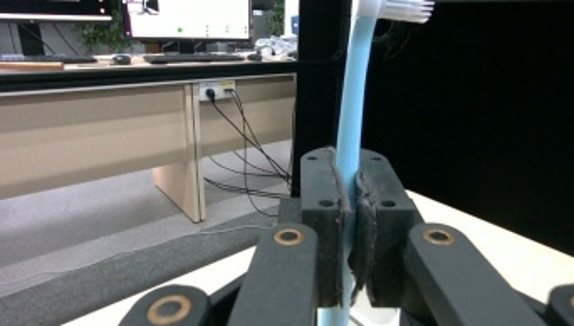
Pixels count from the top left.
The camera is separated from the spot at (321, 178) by 3.7 inches.
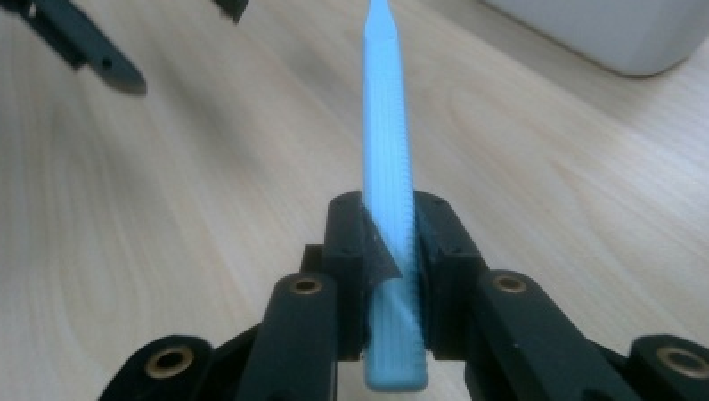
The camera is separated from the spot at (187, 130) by 8.2 inches.
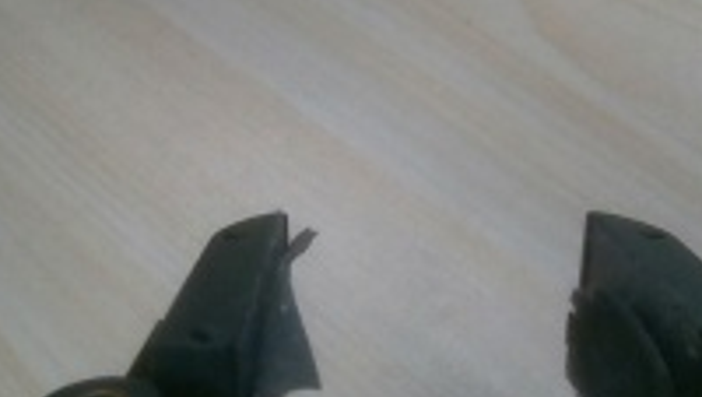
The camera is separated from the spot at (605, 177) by 6.4 inches.
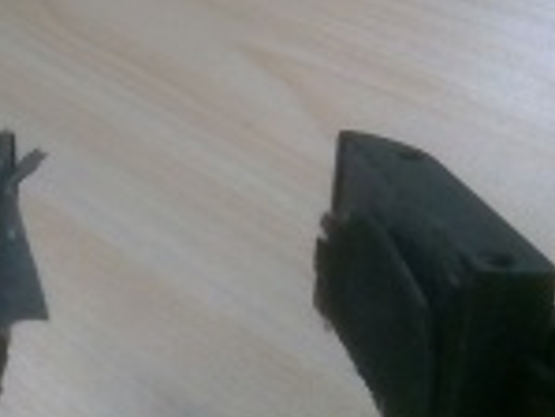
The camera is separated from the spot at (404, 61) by 8.2 inches.
